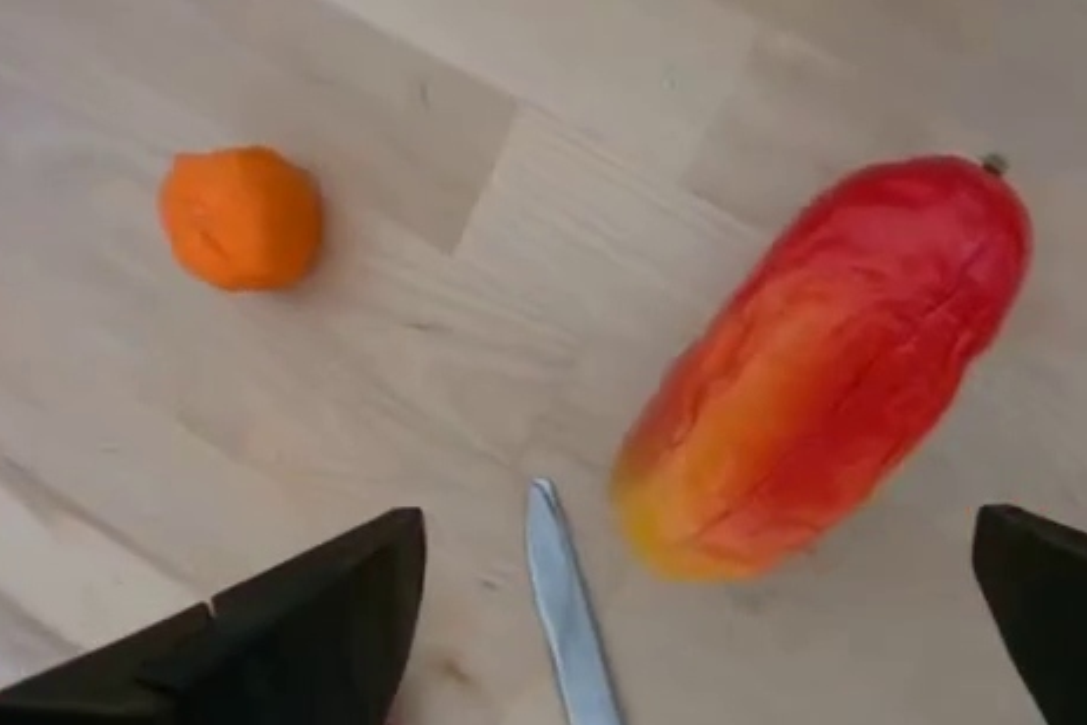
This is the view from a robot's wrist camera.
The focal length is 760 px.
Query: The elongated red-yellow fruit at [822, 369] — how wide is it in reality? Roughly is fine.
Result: 5 centimeters.
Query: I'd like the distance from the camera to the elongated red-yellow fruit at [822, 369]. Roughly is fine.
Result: 15 centimeters.
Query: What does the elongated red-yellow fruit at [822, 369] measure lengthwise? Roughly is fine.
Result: 11 centimeters.
